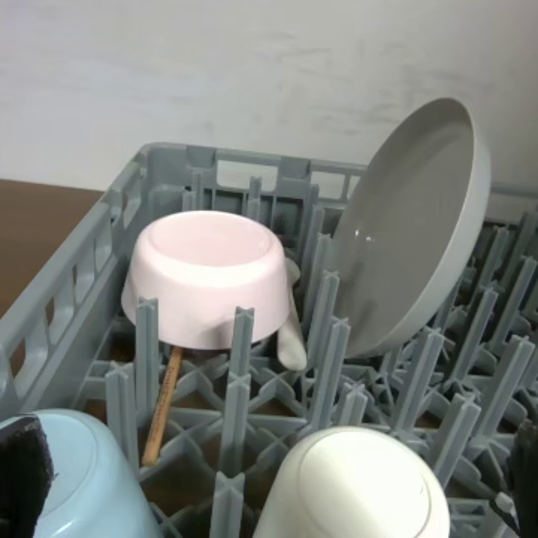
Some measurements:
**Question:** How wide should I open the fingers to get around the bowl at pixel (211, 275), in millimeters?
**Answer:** Somewhere near 108 millimeters.

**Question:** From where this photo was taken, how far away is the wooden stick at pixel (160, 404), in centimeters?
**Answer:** The depth is 28.9 centimeters.

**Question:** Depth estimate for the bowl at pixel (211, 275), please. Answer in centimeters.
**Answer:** I'd say 30.1 centimeters.

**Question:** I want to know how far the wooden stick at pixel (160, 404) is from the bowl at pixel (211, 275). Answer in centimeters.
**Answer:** About 8.3 centimeters, straight-line.

